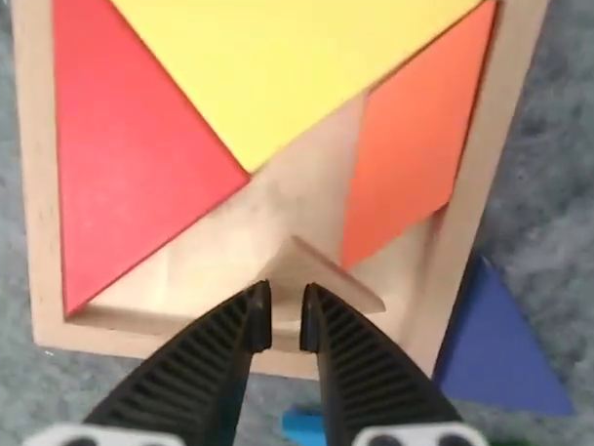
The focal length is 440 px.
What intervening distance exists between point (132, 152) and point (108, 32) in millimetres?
28

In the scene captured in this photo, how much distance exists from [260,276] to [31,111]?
0.075 m

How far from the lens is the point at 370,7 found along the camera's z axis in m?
0.102

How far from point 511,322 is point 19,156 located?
0.485 feet

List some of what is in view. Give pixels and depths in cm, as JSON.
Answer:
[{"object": "square wooden tray", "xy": [38, 284], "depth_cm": 12.8}, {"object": "red triangle", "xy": [121, 156], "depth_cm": 11.4}, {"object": "yellow triangle", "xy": [277, 60], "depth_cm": 10.5}, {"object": "dark blue triangle", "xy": [496, 351], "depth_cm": 13.5}, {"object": "small plain wooden triangle", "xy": [326, 273], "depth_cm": 13.1}]

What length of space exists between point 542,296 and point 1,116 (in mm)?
163

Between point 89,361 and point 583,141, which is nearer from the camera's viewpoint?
point 583,141

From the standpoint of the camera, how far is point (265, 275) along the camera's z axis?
0.132 meters

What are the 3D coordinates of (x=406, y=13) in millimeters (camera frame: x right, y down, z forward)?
(25, -48, 102)

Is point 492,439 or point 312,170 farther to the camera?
point 492,439

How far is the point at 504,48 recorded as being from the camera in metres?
0.107

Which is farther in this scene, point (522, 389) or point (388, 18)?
point (522, 389)

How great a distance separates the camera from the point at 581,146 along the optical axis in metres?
0.121

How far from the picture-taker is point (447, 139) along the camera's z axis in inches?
4.48

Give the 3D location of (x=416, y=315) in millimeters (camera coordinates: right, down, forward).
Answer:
(36, 28, 133)

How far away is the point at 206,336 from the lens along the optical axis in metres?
0.100

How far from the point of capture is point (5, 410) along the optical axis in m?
0.156

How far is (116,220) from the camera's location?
0.121 metres
